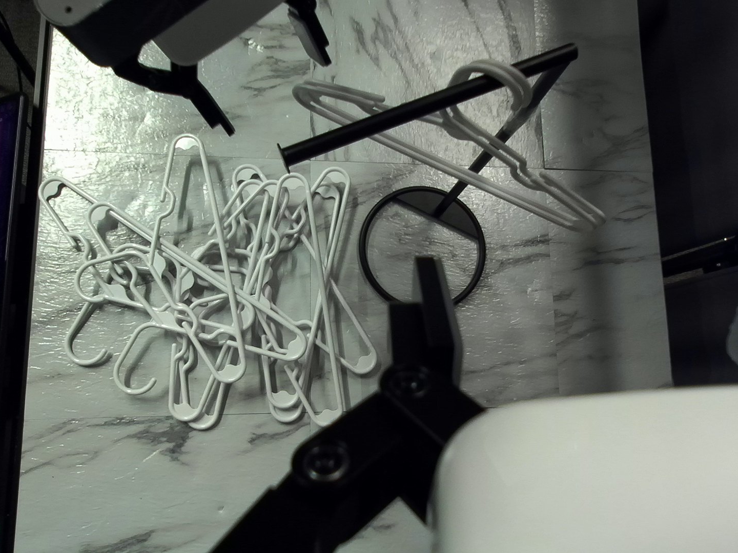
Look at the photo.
Q1. distance from camera to the surface at (553, 105)?
A1. It's roughly 74.4 centimetres from the lens.

Q2. The surface at (244, 265) is how far from the camera?
A2. The camera is 64.2 centimetres from the surface at (244, 265).

Q3. Need the farther of the surface at (556, 490) and the surface at (349, 270) from the camera.
A3. That would be the surface at (349, 270).

Q4. What's the depth to the surface at (256, 232)?
A4. It's about 64.4 centimetres away.

Q5. Distance of the surface at (474, 255) from the lens?
A5. The camera is 69.2 centimetres from the surface at (474, 255).

Q6. how far between the surface at (553, 105) and the surface at (535, 468)
A6. Best guess: 75.8 centimetres.

Q7. So how far away from us is the surface at (535, 468) in this picture?
A7. 6.8 centimetres from the camera.

